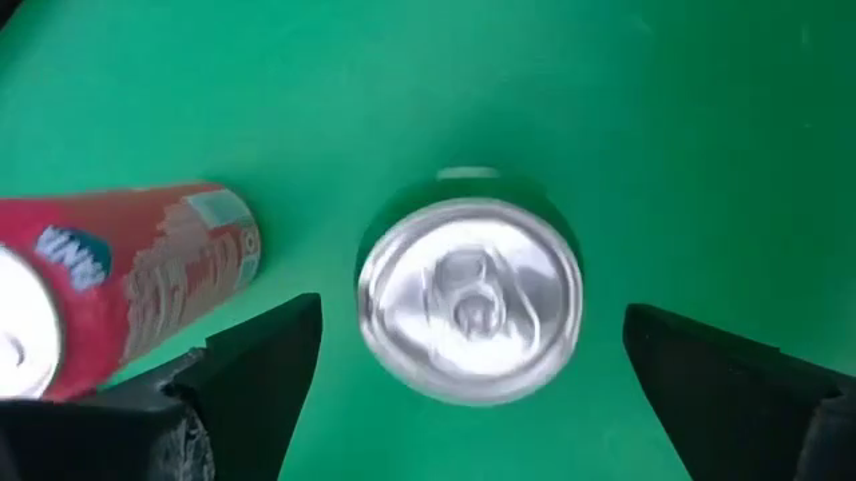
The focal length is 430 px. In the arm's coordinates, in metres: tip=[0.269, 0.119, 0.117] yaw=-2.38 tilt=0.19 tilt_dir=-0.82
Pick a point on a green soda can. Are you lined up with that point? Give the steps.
Green soda can: at (468, 301)
Going straight down, the gripper lands at: (471, 320)
Gap right in the picture ~ -0.002 m
Gap up in the picture ~ 0.007 m
Picture right, in the arm's axes = (cos(yaw), sin(yaw)) = (cos(-2.38), sin(-2.38)) = (-0.724, -0.690)
Picture up, in the arm's axes = (-sin(yaw), cos(yaw)) = (0.690, -0.724)
Move = gap right * picture right + gap up * picture up = -0.002 * (-0.724, -0.690) + 0.007 * (0.690, -0.724) = (0.006, -0.004) m
Goal = tip + move = (0.269, 0.119) + (0.006, -0.004) = (0.275, 0.115) m
Distance to move = sqrt(0.006**2 + (-0.004)**2) = 0.007 m
Lined up (within 0.02 m)? 0.007 < 0.02, so yes
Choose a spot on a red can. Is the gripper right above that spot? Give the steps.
Red can: at (122, 286)
Going straight down, the gripper lands at: (471, 320)
Gap right in the picture ~ -0.103 m
Gap up in the picture ~ 0.004 m
Picture right, in the arm's axes = (cos(yaw), sin(yaw)) = (cos(-2.38), sin(-2.38)) = (-0.724, -0.690)
Picture up, in the arm's axes = (-sin(yaw), cos(yaw)) = (0.690, -0.724)
Move = gap right * picture right + gap up * picture up = -0.103 * (-0.724, -0.690) + 0.004 * (0.690, -0.724) = (0.077, 0.068) m
Goal = tip + move = (0.269, 0.119) + (0.077, 0.068) = (0.346, 0.187) m
Distance to move = sqrt(0.077**2 + 0.068**2) = 0.103 m
Lined up (within 0.02 m)? 0.103 >= 0.02, so no
